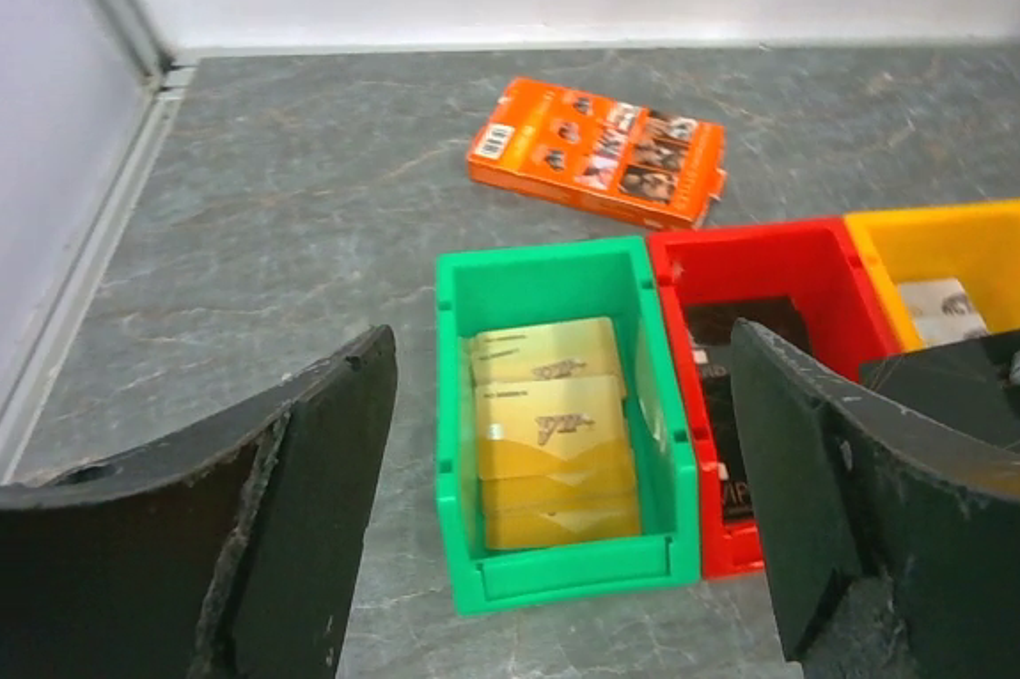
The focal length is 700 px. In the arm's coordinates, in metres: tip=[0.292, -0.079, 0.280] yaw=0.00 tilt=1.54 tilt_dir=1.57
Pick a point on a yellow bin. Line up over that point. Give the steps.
Yellow bin: pixel (996, 245)
Spot straight below the gripper: (559, 601)
Gap right in the image ≈ 0.275 m
Gap up in the image ≈ 0.197 m
Image right, in the arm's axes = (cos(yaw), sin(yaw)) = (cos(0.00), sin(0.00)) = (1.000, 0.000)
Image up, in the arm's axes = (-sin(yaw), cos(yaw)) = (0.000, 1.000)
Move = gap right × image right + gap up × image up = 0.275 × (1.000, 0.000) + 0.197 × (0.000, 1.000) = (0.275, 0.197) m
Target = tip + move = (0.292, -0.079) + (0.275, 0.197) = (0.567, 0.118) m
Length of the move = √(0.275² + 0.197²) = 0.338 m
Lined up before the move (within 0.02 m)? 0.338 ≥ 0.02, so no
